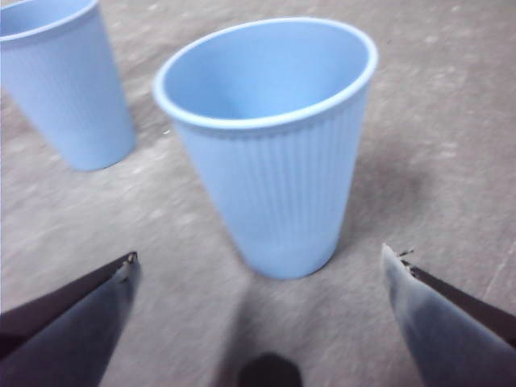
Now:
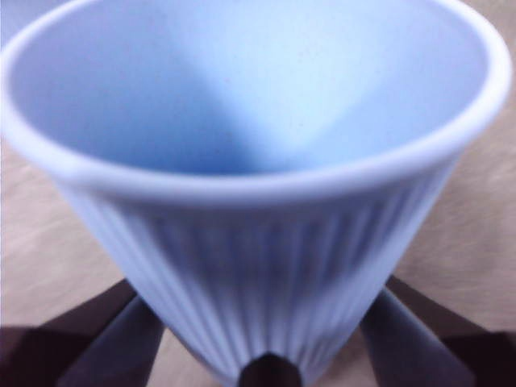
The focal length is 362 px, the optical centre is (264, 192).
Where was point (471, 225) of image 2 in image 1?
[396, 194]
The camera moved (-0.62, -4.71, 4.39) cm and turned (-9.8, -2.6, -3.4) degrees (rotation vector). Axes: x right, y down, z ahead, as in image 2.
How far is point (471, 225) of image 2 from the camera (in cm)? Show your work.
Match in image 1: (396, 194)
Lens distortion: small
Corrected for the turn = (396, 194) rotated by (9.8, 2.6, 3.4) degrees = (418, 140)
Parallax in y = 140 - 225 = -85 px
Pixels from centre = 140 - 192 = -52 px
Depth = (focal length * move down - pixels from centre * move ahead) / parallax = (362 * (-4.71) - (-52) * 4.39) / (-85) = (-1705.02 - (-228.28)) / (-85) = -1476.74 / (-85) = 17.4 cm
